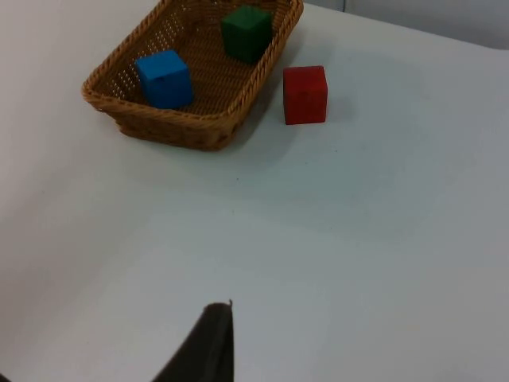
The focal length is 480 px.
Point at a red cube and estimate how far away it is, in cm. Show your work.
Position in the image: (305, 83)
Edges: (304, 67), (307, 123)
Size in pixels = √((307 - 304)² + (123 - 67)²) = 56 px
Real size ≈ 6.5 cm
Depth = focal length · real size / size in pixels = 480 · 6.5 / 56 = 55.7 cm
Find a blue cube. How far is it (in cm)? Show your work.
Position in the image: (165, 79)
Edges: (141, 87), (188, 74)
Size in pixels = √((188 - 141)² + (87 - 74)²) = 49 px
Real size ≈ 5.9 cm
Depth = focal length · real size / size in pixels = 480 · 5.9 / 49 = 57.8 cm
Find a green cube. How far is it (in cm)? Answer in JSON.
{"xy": [246, 28], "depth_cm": 62.3}
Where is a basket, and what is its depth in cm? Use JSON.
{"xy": [183, 25], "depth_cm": 70.8}
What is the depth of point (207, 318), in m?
0.107
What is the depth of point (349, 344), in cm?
40.7
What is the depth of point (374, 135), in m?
0.573
